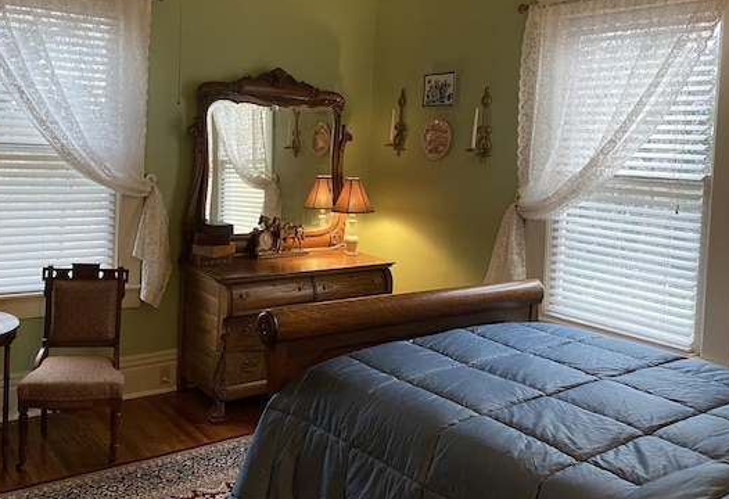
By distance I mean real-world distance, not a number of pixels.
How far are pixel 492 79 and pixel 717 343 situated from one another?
1827mm

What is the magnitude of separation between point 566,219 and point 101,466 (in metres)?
2.58

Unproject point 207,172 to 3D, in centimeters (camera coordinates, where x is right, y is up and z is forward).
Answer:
(-90, 44, 435)

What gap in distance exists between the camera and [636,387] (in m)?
2.52

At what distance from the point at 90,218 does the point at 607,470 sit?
308 cm

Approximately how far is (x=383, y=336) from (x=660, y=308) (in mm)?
1465

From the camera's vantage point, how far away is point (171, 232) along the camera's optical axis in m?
4.36

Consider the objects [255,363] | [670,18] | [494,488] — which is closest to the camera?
[494,488]

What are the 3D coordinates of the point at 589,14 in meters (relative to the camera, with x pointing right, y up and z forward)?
(1.10, 1.15, 3.76)

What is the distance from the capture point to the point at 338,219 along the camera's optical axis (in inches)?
196

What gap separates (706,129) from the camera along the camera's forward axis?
135 inches

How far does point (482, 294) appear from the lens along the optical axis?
130 inches

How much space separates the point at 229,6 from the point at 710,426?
338 cm

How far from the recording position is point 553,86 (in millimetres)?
3938

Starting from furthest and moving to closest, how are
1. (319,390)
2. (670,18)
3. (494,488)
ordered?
1. (670,18)
2. (319,390)
3. (494,488)

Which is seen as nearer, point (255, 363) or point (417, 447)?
point (417, 447)

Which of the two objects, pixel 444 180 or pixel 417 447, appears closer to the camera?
pixel 417 447

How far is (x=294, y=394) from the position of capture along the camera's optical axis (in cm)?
262

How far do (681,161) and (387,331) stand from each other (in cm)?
162

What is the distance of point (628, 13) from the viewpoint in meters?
3.60

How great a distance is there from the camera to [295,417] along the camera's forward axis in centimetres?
256

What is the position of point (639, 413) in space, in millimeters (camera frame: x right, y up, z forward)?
(796, -475, 2259)

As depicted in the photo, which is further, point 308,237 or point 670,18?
point 308,237
